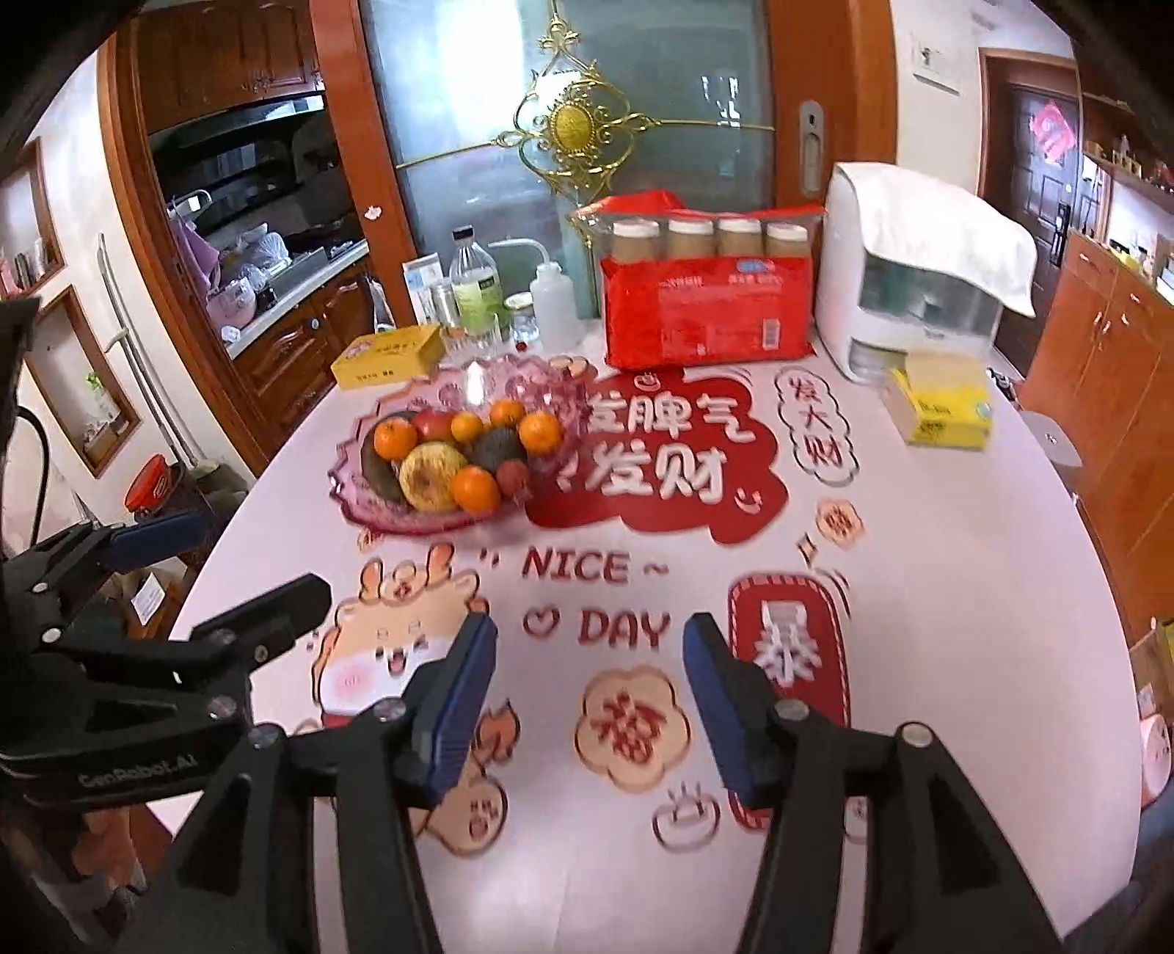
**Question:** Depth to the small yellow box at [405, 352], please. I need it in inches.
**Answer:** Roughly 24 inches.

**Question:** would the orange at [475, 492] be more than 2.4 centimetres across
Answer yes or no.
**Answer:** Yes.

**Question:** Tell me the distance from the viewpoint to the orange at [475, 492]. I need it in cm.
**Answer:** That's 38 centimetres.

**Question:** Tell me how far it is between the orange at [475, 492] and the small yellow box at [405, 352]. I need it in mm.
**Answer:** approx 362 millimetres

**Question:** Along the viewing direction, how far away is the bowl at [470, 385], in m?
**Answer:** I'd say 0.51 metres.

